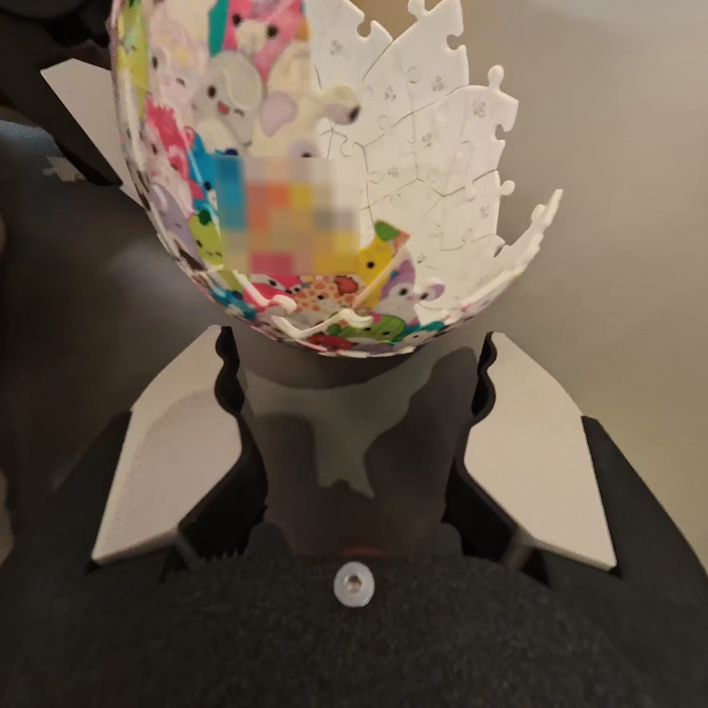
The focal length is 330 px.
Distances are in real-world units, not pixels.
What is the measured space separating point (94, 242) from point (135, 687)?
25.1 centimetres

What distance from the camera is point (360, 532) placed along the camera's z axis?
5.48 inches

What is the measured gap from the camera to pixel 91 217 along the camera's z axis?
0.22m

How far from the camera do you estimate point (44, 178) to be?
0.24 m

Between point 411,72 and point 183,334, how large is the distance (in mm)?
159

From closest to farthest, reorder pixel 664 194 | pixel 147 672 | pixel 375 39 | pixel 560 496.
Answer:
1. pixel 147 672
2. pixel 560 496
3. pixel 375 39
4. pixel 664 194

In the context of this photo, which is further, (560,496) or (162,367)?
(162,367)

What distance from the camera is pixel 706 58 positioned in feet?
0.59

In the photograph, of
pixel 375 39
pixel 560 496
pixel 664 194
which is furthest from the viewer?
pixel 664 194

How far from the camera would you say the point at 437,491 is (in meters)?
0.14

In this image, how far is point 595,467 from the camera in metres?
0.07

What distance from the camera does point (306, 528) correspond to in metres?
0.14

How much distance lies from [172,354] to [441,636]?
0.586ft

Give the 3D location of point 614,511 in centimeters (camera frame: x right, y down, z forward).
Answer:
(5.0, 3.0, 6.3)

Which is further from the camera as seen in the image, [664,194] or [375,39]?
[664,194]

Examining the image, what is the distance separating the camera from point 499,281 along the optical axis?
10.1 cm

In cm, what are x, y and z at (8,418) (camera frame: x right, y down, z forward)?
(-18.9, 3.5, 18.6)

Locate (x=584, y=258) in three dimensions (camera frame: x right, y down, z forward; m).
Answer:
(0.110, -0.046, 0.158)

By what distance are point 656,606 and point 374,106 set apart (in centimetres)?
15.3

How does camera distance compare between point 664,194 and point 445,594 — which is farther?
point 664,194

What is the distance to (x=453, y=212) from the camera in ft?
0.41

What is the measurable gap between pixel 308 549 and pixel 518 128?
242mm

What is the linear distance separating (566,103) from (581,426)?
0.662ft
